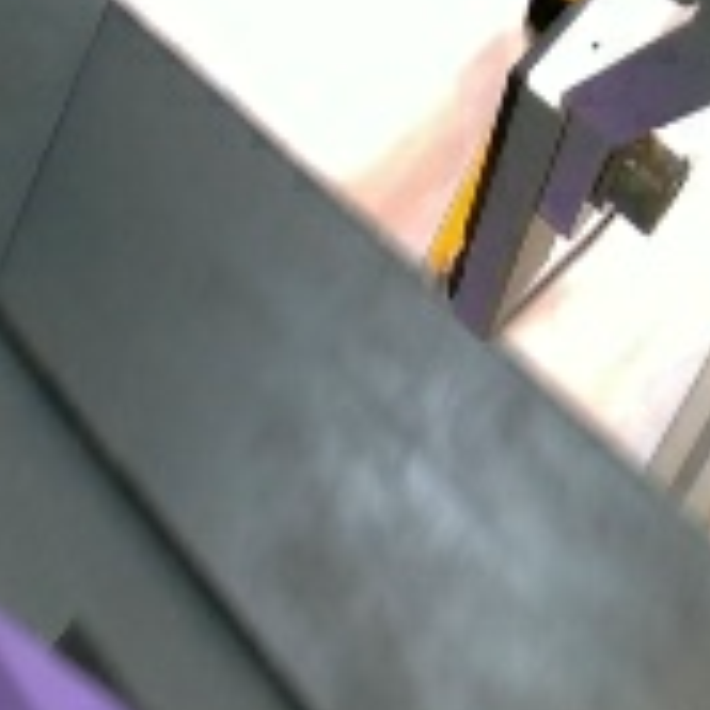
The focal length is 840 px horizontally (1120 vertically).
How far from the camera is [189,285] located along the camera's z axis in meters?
0.523

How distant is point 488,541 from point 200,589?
157 millimetres

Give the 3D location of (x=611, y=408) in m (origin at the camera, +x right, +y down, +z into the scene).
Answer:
(0.171, 0.025, 0.602)

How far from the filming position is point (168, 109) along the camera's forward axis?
0.580 meters

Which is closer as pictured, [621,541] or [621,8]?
[621,8]

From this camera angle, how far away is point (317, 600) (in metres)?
0.453

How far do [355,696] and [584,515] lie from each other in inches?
5.88

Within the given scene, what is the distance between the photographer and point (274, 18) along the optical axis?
2.198 ft

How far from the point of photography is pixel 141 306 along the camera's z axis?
51.4cm

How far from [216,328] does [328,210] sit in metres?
0.100

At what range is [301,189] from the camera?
1.843 feet

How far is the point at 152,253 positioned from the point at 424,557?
22.1cm

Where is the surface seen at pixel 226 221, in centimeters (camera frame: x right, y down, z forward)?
(-8.5, -6.6, 54.5)

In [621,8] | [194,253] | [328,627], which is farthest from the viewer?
[194,253]

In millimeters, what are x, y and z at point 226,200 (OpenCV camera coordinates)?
(-86, -78, 552)

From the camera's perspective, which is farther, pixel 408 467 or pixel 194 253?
pixel 194 253

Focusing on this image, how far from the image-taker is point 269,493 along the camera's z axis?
473 mm

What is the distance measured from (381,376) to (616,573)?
14.8cm

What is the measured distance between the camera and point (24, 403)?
47.4 cm

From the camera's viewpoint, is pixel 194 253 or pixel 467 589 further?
pixel 194 253

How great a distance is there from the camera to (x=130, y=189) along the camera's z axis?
0.550 metres

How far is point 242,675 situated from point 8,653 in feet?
0.864

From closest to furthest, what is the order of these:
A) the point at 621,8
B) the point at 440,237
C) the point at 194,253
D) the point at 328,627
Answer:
1. the point at 621,8
2. the point at 328,627
3. the point at 194,253
4. the point at 440,237
